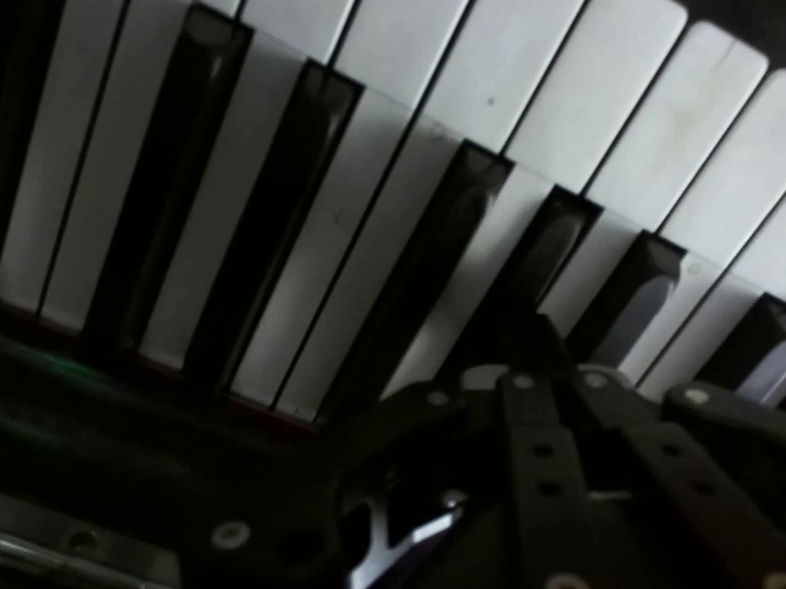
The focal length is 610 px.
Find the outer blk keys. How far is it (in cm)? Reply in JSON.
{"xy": [472, 204], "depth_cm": 15.2}
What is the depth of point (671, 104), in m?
0.150
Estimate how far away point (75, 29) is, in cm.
14.6
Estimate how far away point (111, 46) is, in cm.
14.8
